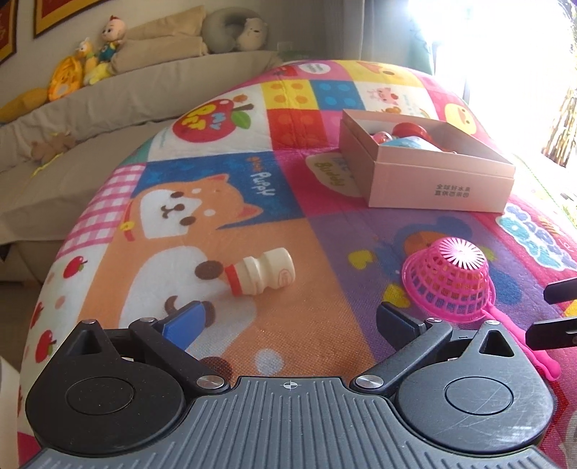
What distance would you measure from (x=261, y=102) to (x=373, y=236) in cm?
34.3

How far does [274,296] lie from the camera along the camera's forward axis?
0.183 meters

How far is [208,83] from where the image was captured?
988 millimetres

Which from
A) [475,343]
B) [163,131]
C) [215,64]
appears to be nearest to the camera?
[475,343]

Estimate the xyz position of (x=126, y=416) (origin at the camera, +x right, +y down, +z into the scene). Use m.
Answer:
(-0.036, 0.039, 0.042)

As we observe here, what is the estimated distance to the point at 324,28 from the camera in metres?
1.004

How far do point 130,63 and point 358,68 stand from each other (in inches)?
40.62

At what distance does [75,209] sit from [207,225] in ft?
2.096

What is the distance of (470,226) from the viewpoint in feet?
0.819

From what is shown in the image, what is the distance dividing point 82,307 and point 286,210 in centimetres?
21.1

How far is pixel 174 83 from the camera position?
0.960m

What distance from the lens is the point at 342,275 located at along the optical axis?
0.197 metres

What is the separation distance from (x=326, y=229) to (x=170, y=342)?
187 millimetres

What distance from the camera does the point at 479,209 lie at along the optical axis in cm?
26.9

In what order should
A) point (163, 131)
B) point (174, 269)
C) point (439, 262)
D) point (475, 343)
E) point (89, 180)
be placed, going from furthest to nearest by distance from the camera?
point (89, 180) → point (163, 131) → point (174, 269) → point (439, 262) → point (475, 343)

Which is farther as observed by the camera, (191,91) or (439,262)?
(191,91)

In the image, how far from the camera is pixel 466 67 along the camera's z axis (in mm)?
1876

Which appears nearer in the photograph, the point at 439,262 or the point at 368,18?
the point at 439,262

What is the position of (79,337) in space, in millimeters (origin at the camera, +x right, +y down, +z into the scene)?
(-75, 36, 70)

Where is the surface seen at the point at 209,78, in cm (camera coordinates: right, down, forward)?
(-34.3, -68.5, 98.0)

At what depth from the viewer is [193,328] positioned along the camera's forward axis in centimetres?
11.8

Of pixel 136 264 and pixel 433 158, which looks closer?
pixel 136 264

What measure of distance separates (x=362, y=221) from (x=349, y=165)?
132 millimetres
